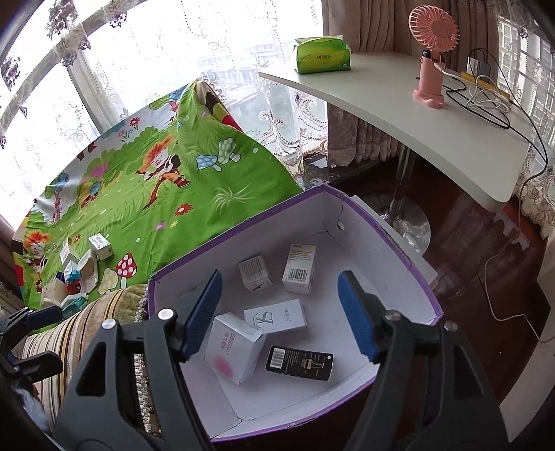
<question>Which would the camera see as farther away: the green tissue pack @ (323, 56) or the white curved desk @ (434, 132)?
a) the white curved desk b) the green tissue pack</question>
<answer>b</answer>
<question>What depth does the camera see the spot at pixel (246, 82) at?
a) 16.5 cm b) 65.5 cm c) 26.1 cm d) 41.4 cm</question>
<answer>b</answer>
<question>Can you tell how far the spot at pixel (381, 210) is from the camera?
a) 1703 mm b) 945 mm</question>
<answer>b</answer>
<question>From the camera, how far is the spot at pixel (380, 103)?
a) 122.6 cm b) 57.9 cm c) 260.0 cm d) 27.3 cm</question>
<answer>d</answer>
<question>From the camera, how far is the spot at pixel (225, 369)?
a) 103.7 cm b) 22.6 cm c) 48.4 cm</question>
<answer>b</answer>
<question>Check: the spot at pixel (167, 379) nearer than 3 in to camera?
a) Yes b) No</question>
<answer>a</answer>
